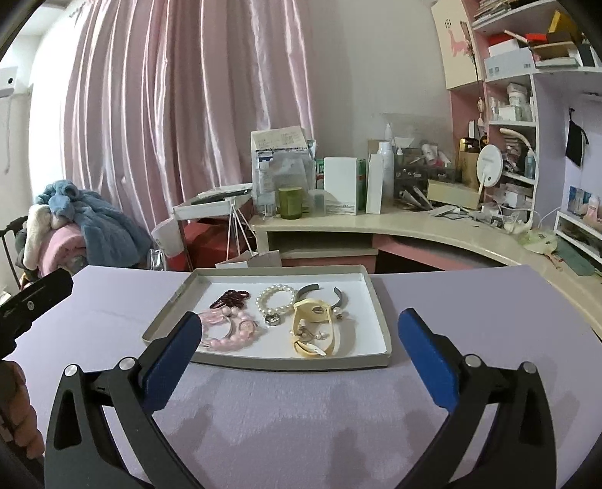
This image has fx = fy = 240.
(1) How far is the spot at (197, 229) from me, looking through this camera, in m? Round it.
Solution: About 0.80 meters from the camera.
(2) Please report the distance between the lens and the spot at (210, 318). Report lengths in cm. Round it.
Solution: Around 31 centimeters.
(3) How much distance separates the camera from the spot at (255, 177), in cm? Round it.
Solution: Looks like 78 centimeters.
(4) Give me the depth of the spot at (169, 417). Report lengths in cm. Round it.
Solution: The camera is 16 centimeters from the spot at (169, 417).
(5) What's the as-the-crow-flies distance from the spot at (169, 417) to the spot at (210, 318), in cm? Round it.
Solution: It comes to 16 centimeters.
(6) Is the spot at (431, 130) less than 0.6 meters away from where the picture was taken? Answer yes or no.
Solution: No
